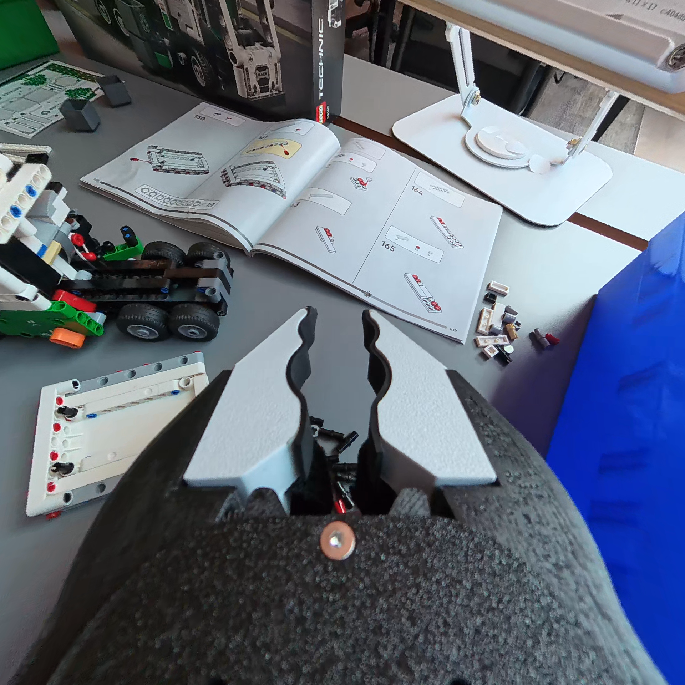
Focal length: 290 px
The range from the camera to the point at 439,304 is 23.5 centimetres.
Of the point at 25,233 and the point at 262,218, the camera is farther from the point at 262,218.
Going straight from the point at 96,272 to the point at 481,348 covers 28.0 centimetres.
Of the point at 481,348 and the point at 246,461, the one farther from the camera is the point at 481,348.
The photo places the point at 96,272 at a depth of 19.5 centimetres.
